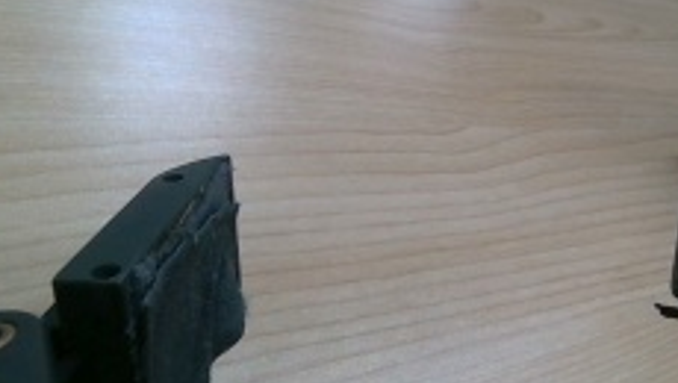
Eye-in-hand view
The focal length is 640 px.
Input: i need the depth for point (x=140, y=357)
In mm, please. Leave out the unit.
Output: 68
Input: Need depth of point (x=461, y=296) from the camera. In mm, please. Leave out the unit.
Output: 169
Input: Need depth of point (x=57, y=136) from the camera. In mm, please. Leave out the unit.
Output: 164
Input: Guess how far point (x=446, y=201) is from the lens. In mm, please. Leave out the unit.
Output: 195
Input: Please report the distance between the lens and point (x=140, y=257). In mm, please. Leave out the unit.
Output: 69
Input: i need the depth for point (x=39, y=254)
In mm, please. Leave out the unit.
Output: 139
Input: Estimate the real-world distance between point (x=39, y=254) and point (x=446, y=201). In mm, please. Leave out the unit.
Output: 111
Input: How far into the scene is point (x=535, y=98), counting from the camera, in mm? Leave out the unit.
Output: 264
